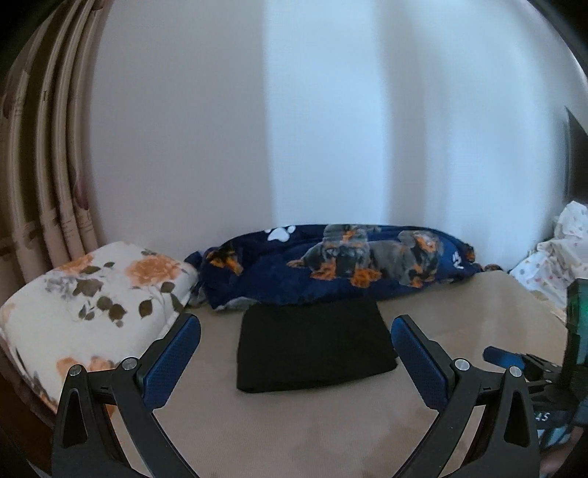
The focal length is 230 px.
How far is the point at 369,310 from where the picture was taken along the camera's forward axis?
0.519 meters

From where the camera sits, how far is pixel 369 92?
54.7cm

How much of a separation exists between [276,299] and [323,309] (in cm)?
12.1

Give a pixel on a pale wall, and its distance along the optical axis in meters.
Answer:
(331,129), 0.596 meters

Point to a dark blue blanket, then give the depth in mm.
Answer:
(368, 265), 577 mm

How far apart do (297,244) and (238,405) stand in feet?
1.500

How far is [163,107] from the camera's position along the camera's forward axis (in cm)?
54.7

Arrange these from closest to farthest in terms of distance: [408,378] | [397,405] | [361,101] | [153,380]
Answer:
[153,380] < [397,405] < [408,378] < [361,101]

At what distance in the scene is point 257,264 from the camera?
61.6 cm

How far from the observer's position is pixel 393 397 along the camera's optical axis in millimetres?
309

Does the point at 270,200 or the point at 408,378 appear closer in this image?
the point at 408,378

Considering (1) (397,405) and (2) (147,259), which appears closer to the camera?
(1) (397,405)

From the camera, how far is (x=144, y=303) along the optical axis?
0.463m

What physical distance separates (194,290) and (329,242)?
0.424 meters

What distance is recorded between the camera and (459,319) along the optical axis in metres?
0.465

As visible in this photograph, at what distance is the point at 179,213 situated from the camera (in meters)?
0.681

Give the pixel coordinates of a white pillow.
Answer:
(96, 294)

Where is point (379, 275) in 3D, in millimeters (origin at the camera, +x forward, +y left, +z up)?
(567, -225, -72)

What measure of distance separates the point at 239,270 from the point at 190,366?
299mm

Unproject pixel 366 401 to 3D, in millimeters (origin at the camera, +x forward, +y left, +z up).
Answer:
(312, -125, -265)
